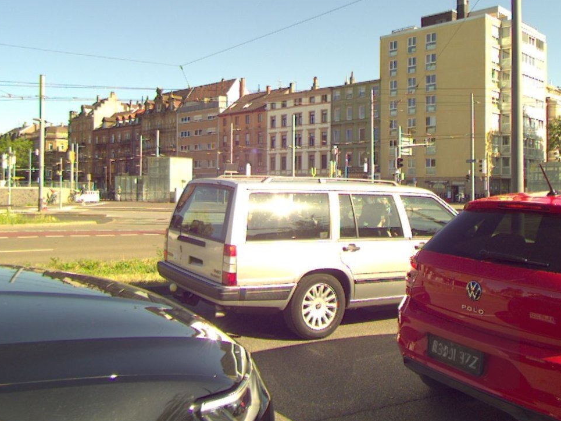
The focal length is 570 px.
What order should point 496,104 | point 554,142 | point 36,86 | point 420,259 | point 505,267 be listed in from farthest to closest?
point 496,104, point 554,142, point 36,86, point 420,259, point 505,267

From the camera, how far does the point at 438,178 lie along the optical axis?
76220 millimetres

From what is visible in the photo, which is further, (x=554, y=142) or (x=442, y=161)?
(x=442, y=161)

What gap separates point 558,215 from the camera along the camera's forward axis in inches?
128

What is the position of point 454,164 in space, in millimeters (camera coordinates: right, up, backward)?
(22451, 5834, -74356)

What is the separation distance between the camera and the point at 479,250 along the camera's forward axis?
10.9ft

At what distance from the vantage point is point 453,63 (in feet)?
243

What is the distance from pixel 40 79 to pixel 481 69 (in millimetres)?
56856

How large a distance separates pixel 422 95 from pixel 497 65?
33.1 feet

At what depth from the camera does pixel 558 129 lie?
233 ft

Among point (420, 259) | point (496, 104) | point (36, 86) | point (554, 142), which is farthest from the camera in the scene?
point (496, 104)

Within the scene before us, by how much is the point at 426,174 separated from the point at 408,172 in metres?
2.82

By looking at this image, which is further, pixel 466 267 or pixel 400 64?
pixel 400 64

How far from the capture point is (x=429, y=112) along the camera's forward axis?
76708 mm

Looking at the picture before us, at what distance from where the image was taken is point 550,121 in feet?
235

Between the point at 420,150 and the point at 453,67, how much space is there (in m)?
11.2

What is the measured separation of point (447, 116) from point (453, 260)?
246ft

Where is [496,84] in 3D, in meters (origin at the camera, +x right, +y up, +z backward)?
(28.17, 15.84, -74.67)

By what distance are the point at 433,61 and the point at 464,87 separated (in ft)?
18.7

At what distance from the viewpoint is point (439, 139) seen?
248 ft

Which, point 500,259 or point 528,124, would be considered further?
point 528,124

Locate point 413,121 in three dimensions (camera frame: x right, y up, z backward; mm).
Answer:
(18107, 11727, -78236)

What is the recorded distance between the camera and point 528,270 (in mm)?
3120
